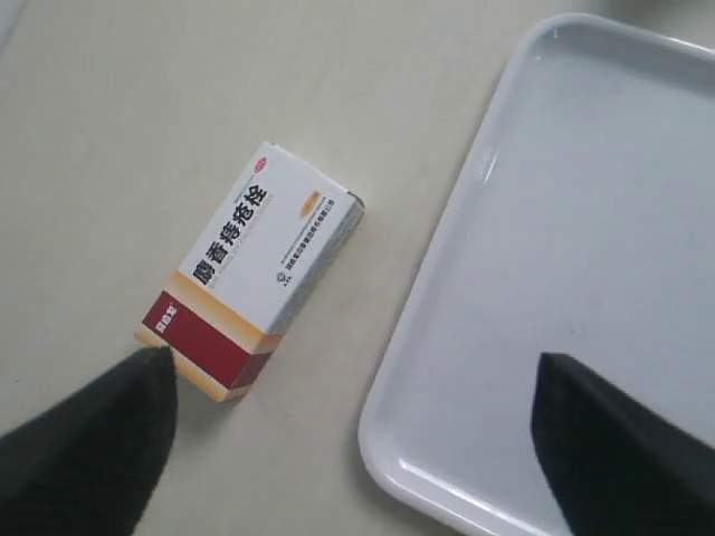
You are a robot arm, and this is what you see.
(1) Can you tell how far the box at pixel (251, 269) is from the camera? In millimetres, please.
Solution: 276mm
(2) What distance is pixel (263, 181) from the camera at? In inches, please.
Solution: 11.1in
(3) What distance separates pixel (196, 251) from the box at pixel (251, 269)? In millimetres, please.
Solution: 32mm
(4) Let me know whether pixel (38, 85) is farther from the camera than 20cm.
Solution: yes
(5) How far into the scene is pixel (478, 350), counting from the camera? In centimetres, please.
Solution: 28.1cm
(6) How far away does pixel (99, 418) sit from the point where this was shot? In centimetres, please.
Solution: 8.7cm
